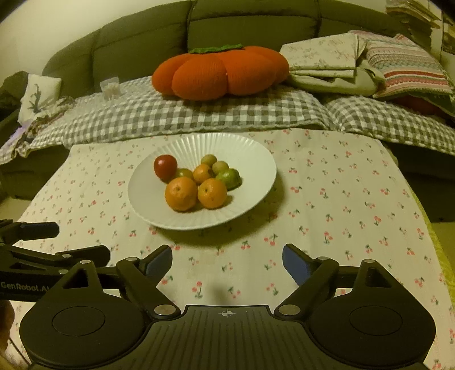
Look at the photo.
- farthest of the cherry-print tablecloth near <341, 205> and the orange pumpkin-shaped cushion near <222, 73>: the orange pumpkin-shaped cushion
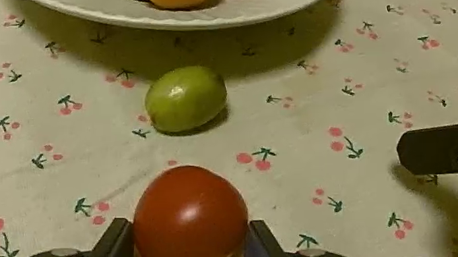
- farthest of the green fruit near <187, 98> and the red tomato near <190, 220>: the green fruit
